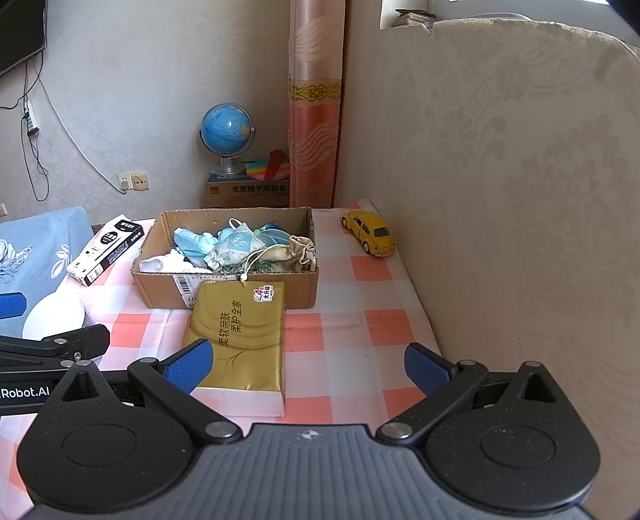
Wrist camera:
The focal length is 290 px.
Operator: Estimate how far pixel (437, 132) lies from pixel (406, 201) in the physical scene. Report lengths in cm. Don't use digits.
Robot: Thirteen centimetres.
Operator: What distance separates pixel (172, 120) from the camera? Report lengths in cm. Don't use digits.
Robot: One hundred seven centimetres.
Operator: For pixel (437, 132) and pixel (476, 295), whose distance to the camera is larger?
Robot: Pixel (437, 132).
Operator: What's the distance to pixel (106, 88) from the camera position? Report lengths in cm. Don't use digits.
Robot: Eighty-eight centimetres.
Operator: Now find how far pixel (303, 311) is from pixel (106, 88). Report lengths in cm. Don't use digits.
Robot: One hundred thirty-four centimetres.
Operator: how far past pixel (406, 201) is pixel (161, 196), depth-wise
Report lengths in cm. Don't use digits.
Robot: Eighty-six centimetres.
